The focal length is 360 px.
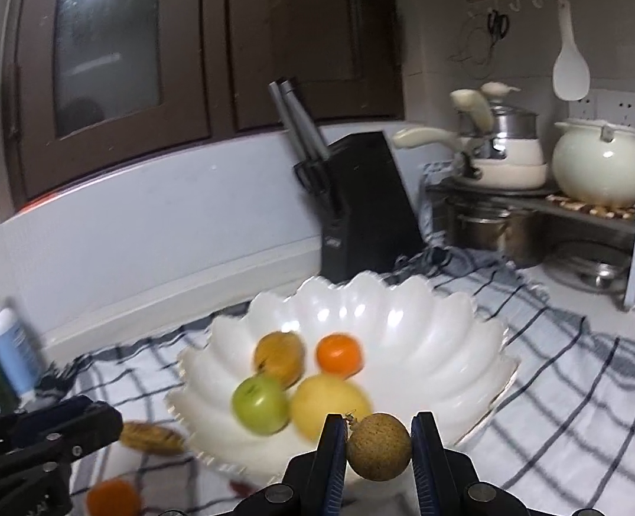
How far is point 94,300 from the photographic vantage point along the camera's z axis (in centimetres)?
49.3

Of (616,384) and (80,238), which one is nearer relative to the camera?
(616,384)

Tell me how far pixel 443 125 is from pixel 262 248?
0.438 m

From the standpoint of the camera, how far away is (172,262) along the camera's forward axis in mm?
542

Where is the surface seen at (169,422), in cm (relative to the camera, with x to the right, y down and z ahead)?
(-15.5, 15.5, 31.9)

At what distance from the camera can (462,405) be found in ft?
0.844

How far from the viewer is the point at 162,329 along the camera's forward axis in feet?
1.704

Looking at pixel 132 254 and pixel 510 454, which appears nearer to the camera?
pixel 510 454

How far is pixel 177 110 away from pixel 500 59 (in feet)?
1.872

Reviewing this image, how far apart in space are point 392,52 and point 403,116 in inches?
5.88

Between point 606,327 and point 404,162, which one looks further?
point 404,162

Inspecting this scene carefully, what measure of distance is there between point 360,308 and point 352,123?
0.406m

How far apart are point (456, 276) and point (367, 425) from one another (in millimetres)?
471

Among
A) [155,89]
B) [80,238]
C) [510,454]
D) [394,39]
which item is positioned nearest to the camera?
[510,454]

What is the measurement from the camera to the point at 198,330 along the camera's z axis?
1.612ft

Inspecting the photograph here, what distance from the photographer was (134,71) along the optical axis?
1.651 ft

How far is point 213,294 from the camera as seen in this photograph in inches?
22.16

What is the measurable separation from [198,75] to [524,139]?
0.547m

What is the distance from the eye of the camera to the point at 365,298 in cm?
40.2

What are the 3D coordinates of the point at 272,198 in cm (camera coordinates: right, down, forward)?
(-7.5, -9.9, 59.1)

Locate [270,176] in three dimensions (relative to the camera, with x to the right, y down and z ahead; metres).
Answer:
(-0.077, -0.133, 0.580)

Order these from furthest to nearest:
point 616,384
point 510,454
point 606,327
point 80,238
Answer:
1. point 80,238
2. point 606,327
3. point 616,384
4. point 510,454

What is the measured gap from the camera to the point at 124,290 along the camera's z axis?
51.5cm
